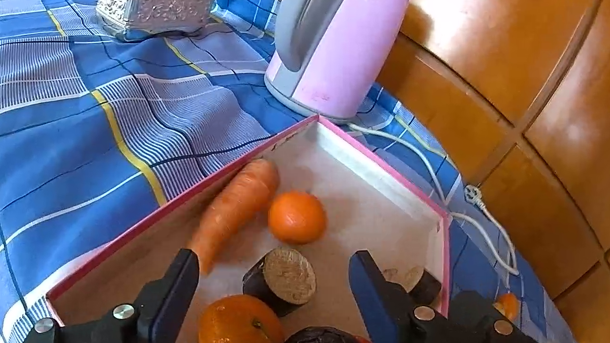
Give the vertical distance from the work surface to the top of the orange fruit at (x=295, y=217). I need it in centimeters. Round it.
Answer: 4 centimeters.
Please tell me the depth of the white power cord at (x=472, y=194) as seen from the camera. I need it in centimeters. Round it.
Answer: 44 centimeters.
